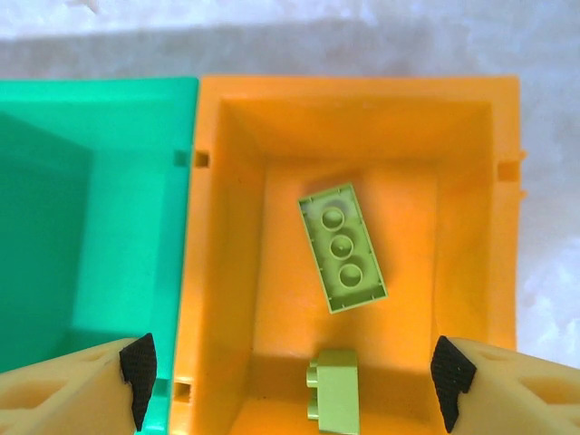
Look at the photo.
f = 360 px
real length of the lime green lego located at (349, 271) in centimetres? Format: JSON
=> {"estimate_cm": 6.4}
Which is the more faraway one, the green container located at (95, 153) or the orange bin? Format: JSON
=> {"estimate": "green container"}
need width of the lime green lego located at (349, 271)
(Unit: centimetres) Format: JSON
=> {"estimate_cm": 3.1}
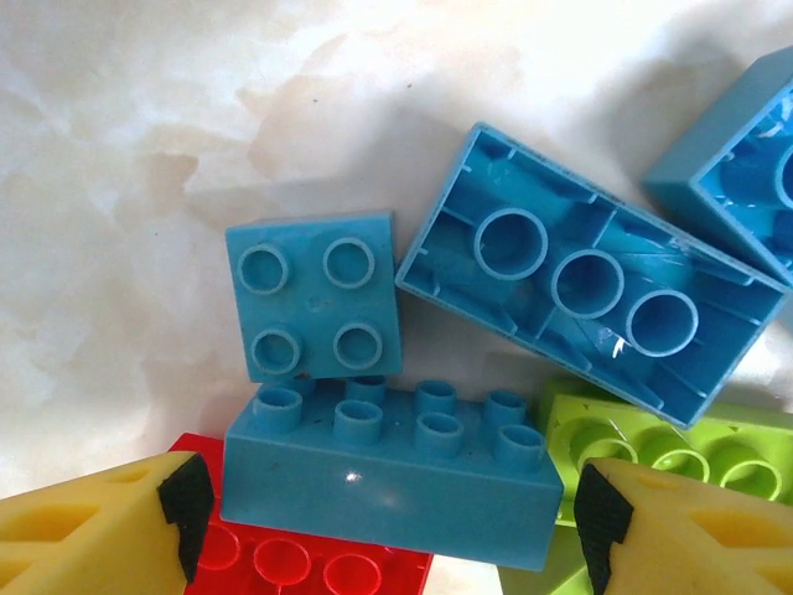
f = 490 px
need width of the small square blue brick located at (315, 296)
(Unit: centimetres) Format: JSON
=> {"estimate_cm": 3.1}
